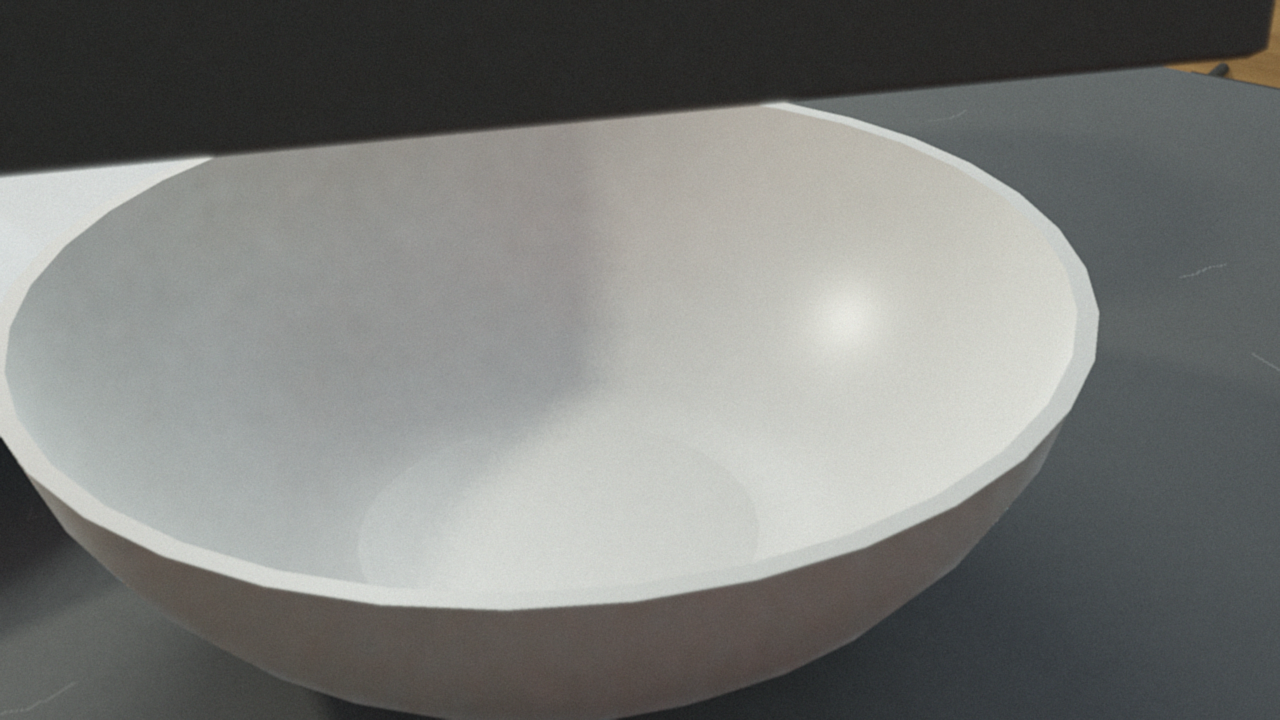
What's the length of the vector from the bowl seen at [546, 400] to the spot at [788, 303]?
~47 millimetres.
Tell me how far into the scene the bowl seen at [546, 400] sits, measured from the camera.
~315 millimetres.
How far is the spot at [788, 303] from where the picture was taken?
~314 millimetres.
